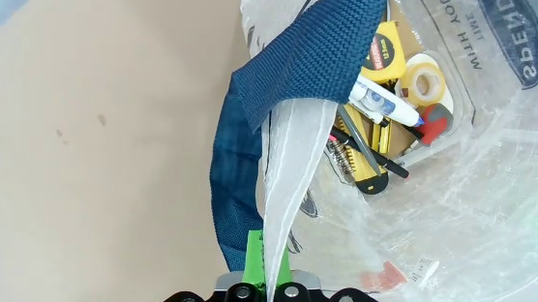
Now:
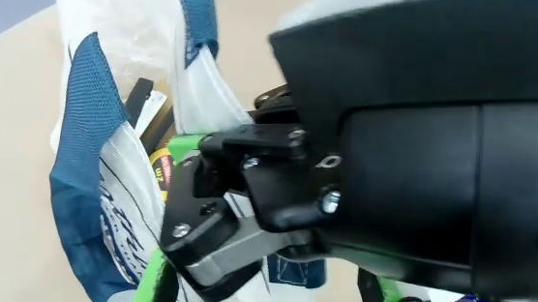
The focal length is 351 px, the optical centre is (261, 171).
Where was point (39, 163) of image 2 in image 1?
[209, 32]
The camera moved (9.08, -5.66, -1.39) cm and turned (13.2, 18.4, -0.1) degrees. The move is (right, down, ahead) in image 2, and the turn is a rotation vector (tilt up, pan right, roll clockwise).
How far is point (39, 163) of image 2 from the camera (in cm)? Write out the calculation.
In image 1: (209, 32)
Lens distortion: too large to triangulate
Estimated depth: about 34.7 cm
